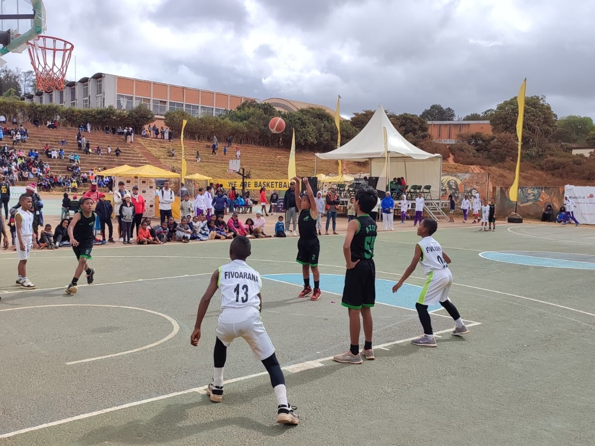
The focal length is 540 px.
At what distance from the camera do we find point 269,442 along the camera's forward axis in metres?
3.93

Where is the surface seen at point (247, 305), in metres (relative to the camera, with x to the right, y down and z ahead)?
(-0.41, 0.67, 4.39)

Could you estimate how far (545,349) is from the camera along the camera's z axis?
660 centimetres

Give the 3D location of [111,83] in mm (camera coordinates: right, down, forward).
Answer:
(-23979, -17928, 67690)

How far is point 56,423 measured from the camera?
158 inches

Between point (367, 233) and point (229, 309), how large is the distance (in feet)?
6.71

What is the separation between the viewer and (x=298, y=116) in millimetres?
66432

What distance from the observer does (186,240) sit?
18332 mm

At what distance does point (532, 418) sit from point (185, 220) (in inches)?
610

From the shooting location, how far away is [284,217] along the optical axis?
2884 centimetres

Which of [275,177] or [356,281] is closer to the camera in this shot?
[356,281]

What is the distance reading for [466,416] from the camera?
457cm

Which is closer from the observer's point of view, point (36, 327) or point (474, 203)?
point (36, 327)

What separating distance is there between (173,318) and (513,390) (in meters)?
4.33

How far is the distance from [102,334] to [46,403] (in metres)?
2.09

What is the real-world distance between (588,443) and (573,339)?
10.7 ft

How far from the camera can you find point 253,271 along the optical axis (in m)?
4.61

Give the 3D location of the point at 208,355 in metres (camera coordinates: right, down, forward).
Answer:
(-0.98, 1.46, 5.87)

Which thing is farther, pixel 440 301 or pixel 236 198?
pixel 236 198

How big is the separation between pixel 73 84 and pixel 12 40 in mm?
67882

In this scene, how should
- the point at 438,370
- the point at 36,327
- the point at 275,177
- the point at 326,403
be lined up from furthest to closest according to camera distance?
the point at 275,177, the point at 36,327, the point at 438,370, the point at 326,403

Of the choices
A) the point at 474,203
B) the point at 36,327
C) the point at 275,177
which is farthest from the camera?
the point at 275,177

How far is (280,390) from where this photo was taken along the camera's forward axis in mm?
4283
